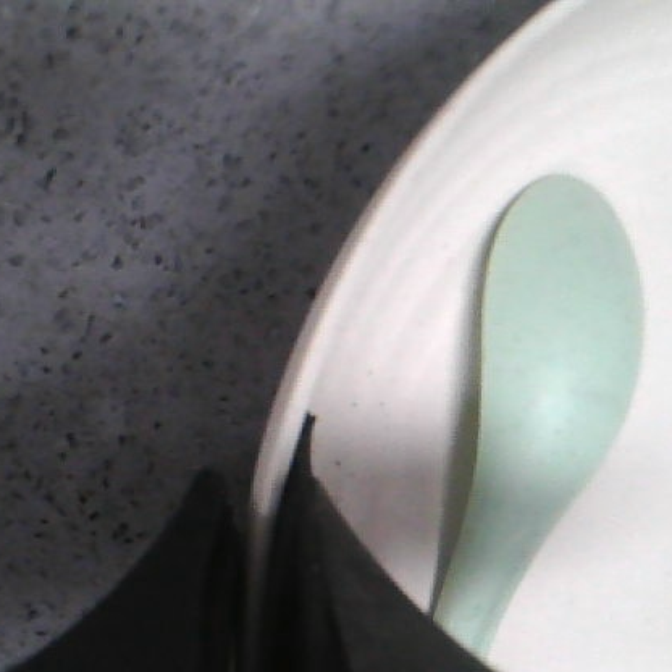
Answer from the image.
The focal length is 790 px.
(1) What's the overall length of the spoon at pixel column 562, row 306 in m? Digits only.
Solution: 0.085
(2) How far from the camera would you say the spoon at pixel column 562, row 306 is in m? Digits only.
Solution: 0.168
